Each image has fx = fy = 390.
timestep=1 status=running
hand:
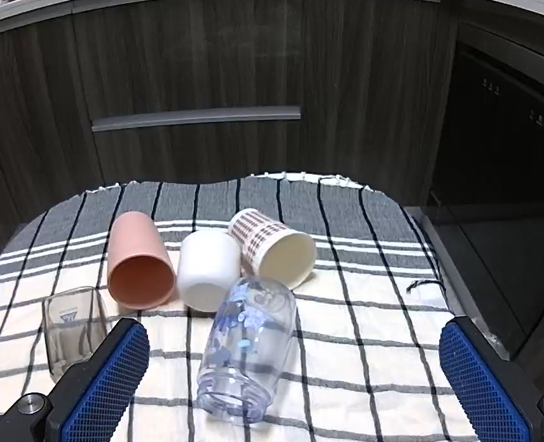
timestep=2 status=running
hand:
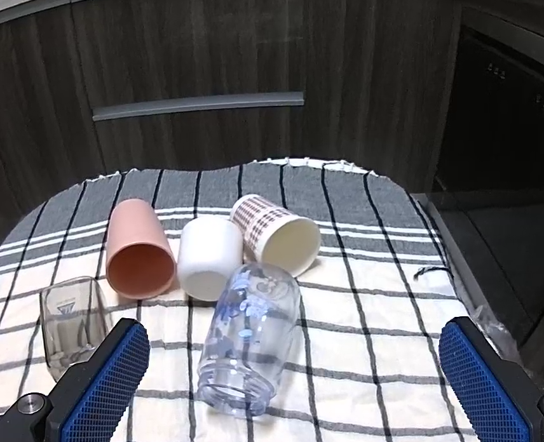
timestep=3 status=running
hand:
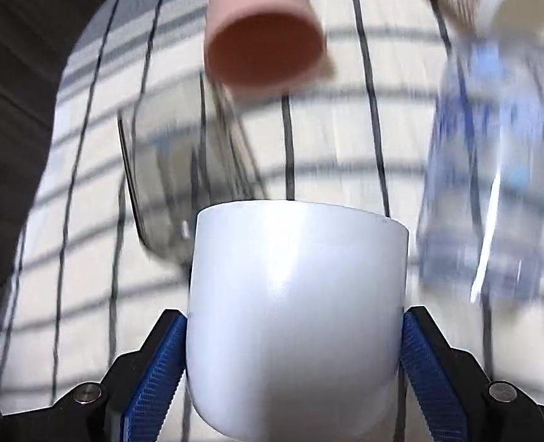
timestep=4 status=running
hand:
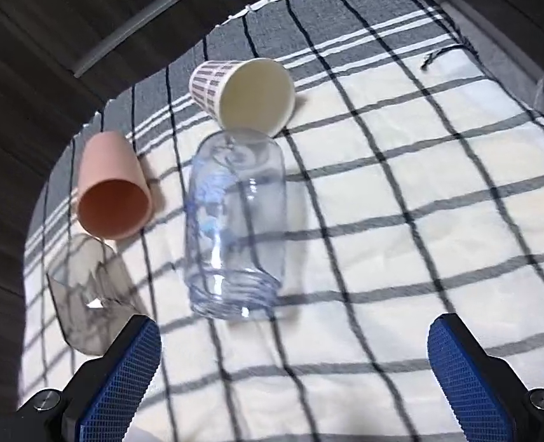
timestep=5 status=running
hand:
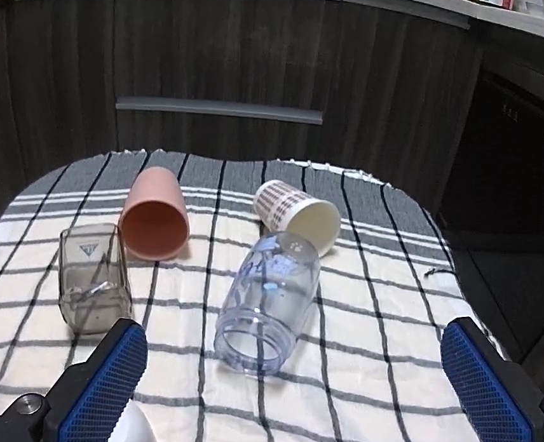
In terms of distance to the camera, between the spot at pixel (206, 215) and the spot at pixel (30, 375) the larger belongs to the spot at pixel (206, 215).
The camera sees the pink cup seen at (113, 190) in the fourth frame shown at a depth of 37.1 cm.
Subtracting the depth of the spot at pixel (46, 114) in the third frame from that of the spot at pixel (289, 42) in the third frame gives -60.7 cm.
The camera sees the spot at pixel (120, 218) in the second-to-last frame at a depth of 37.0 cm.
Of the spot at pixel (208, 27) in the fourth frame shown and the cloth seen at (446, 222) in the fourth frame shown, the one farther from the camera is the spot at pixel (208, 27) in the fourth frame shown.
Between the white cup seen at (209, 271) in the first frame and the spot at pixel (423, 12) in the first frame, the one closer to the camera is the white cup seen at (209, 271) in the first frame.
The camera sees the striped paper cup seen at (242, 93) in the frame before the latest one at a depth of 30.3 cm.
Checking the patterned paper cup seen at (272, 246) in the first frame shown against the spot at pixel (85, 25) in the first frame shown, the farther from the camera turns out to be the spot at pixel (85, 25) in the first frame shown.
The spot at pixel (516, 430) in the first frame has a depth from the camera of 6.1 cm.
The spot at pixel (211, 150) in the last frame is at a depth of 110.3 cm.
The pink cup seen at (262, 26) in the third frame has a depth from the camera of 23.3 cm.
